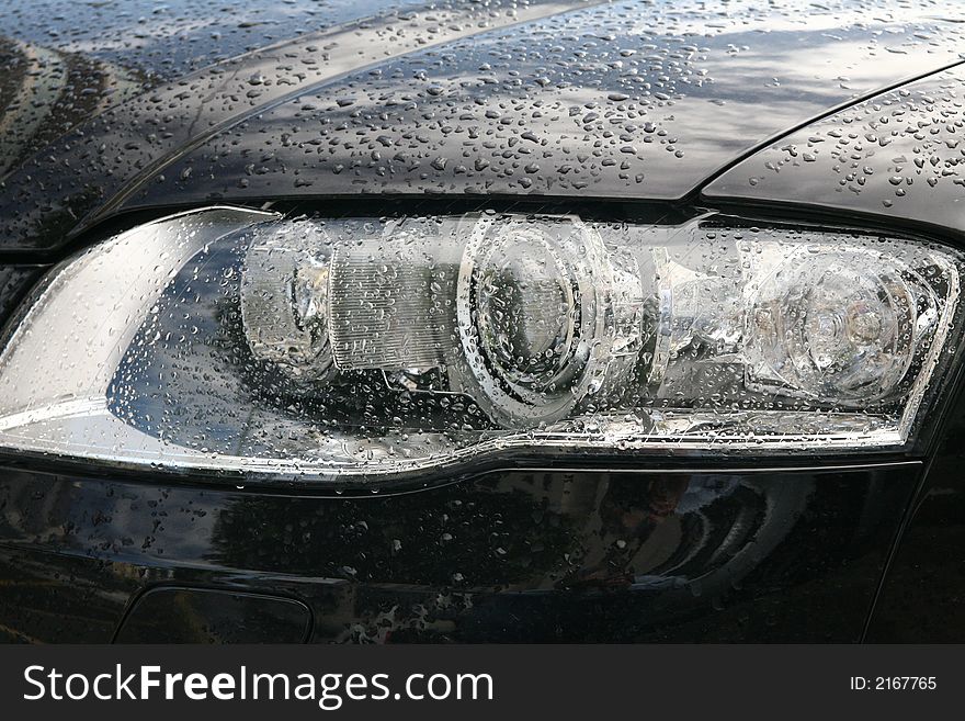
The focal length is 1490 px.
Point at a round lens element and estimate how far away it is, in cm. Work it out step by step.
Pixel: (541, 319)
Edges: (536, 425), (547, 218)
Apparent size = sqrt((547 - 536)^2 + (425 - 218)^2) = 207 px
Physical size ≈ 13.0 cm
Depth = focal length * physical size / apparent size = 1490 * 13.0 / 207 = 93.6 cm
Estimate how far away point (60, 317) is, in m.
0.991
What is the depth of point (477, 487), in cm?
91.9
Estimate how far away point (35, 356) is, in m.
0.993
